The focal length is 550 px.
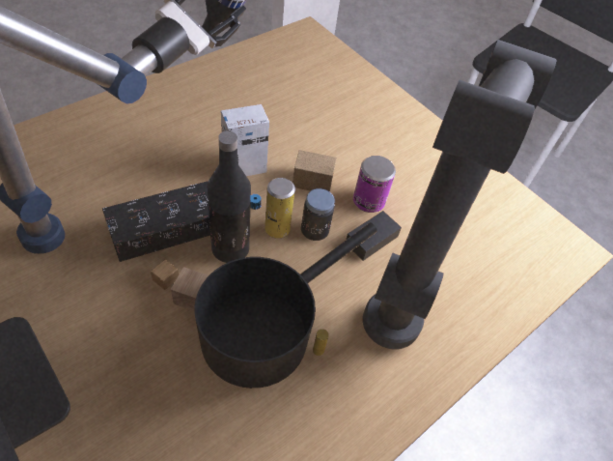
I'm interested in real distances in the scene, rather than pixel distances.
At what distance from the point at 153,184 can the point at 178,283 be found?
30.0 centimetres

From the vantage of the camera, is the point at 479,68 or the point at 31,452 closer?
the point at 31,452

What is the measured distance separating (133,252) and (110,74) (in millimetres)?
335

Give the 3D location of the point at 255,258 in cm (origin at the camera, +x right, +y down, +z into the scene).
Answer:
(-9.0, 5.0, 97.5)

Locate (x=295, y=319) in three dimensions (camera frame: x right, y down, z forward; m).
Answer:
(-0.020, 0.167, 1.033)

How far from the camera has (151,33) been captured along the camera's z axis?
97.9 centimetres

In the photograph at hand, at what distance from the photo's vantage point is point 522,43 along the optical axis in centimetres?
217.8

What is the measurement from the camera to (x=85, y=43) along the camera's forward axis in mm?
2633

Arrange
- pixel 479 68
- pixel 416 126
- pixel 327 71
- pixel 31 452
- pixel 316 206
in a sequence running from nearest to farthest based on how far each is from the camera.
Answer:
pixel 31 452 → pixel 316 206 → pixel 416 126 → pixel 327 71 → pixel 479 68

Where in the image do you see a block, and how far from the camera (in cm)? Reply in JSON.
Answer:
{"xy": [164, 274], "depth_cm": 103.0}

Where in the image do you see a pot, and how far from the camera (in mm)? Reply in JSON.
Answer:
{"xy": [261, 315], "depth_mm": 1031}

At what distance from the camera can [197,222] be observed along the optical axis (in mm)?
1086

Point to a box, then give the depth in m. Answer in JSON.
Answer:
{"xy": [314, 171], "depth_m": 1.188}

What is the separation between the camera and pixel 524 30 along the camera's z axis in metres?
2.236

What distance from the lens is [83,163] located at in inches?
48.04

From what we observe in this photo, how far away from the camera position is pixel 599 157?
8.243 ft

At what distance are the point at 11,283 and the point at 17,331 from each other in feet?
0.365

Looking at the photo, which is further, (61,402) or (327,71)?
(327,71)

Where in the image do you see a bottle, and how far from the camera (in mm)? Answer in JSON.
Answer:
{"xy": [229, 203], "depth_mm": 955}

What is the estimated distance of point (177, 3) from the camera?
1.046 meters

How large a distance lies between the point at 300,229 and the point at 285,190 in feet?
0.462
